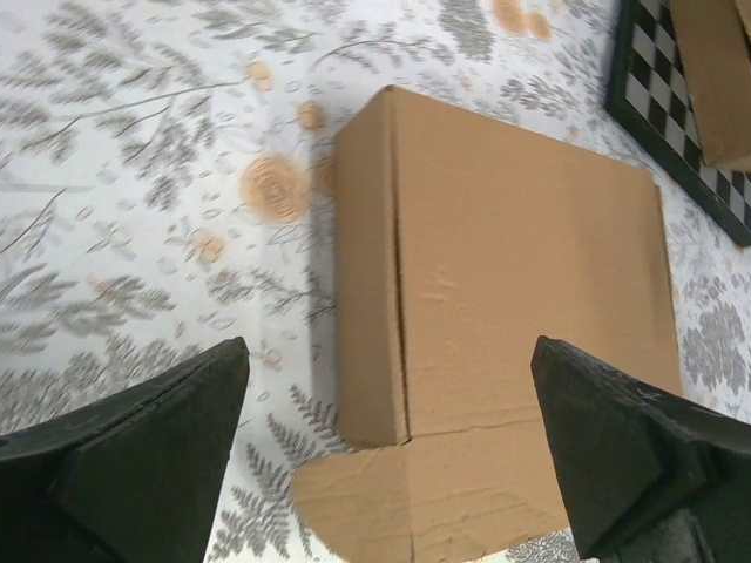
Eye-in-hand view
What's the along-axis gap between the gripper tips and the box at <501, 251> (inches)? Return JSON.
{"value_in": 4.7}
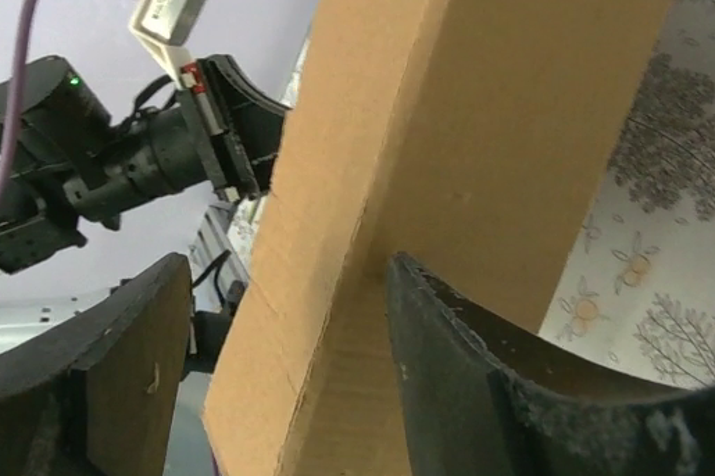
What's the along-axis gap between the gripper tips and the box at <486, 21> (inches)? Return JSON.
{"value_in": 1.7}
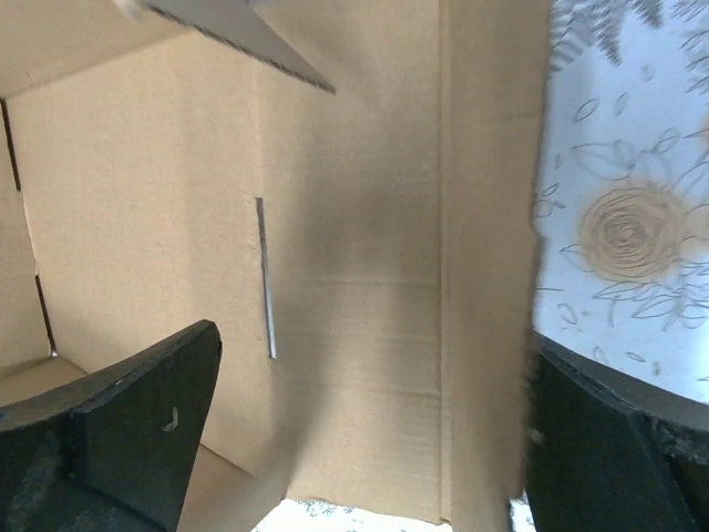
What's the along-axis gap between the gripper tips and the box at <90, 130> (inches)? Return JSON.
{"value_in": 5.0}
